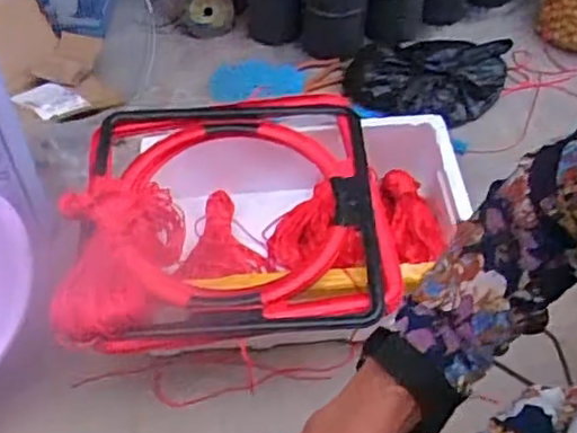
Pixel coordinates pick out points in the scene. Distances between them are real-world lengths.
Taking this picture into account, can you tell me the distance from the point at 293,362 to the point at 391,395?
0.493 metres

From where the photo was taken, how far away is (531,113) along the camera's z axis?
3.795 ft

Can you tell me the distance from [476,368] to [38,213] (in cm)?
64.4

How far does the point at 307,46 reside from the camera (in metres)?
1.230

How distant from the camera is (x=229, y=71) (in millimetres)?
1211

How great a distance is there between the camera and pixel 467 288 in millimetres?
418

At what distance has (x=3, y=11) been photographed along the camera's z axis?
1193mm

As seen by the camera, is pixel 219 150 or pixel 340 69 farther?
pixel 340 69

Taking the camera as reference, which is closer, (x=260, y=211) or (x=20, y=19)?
(x=260, y=211)

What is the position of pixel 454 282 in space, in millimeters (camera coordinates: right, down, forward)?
(99, 39, 421)

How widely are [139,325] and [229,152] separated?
0.341 meters

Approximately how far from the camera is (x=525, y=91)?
3.864ft

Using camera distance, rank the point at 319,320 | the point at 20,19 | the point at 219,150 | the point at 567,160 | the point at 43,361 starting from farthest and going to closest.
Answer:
the point at 20,19 → the point at 219,150 → the point at 43,361 → the point at 319,320 → the point at 567,160

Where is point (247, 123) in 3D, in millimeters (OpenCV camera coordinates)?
(-53, -120, 916)

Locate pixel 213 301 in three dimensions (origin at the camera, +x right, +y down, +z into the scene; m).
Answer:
(-0.079, 0.089, 0.744)

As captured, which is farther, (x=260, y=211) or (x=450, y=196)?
(x=260, y=211)

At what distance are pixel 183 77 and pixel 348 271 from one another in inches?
21.87

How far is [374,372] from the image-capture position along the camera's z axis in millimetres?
412

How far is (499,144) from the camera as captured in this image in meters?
1.124

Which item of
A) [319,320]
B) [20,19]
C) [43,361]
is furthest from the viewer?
[20,19]

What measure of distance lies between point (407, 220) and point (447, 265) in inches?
18.87

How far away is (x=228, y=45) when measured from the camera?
126.2 centimetres

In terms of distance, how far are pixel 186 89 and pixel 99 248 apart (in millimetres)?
474
